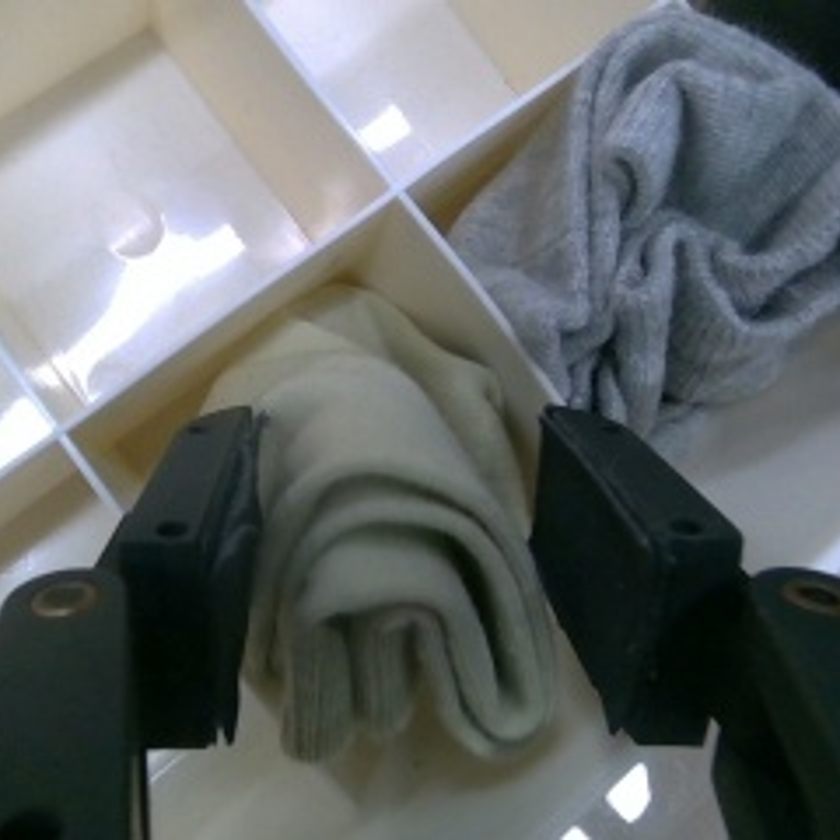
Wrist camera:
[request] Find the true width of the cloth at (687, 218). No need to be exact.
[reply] Roughly 5 cm
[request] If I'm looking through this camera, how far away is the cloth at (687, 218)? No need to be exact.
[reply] Roughly 11 cm
